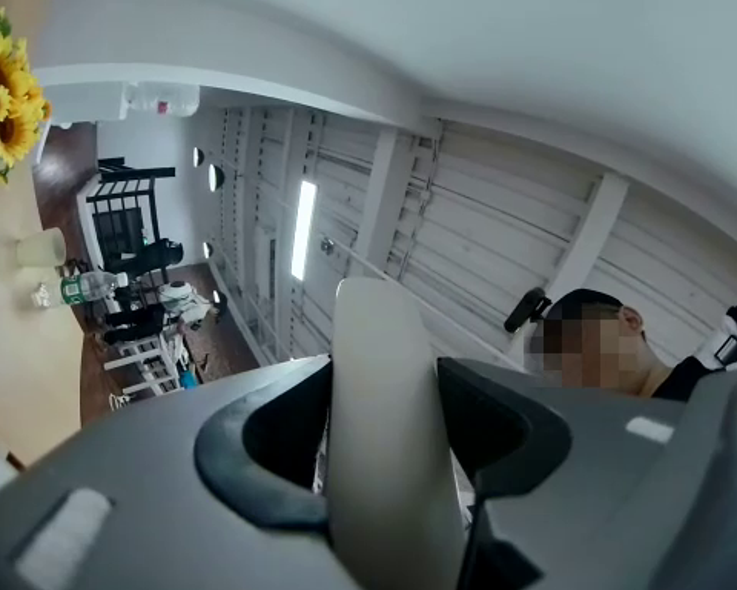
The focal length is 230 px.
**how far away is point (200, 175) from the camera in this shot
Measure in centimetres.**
about 441.0 cm

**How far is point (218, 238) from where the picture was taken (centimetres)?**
about 554.4 cm

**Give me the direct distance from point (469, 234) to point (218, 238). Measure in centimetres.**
about 623.9 cm

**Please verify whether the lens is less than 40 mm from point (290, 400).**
no

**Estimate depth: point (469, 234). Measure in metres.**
about 1.847 m

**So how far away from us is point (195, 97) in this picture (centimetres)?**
about 93.8 cm

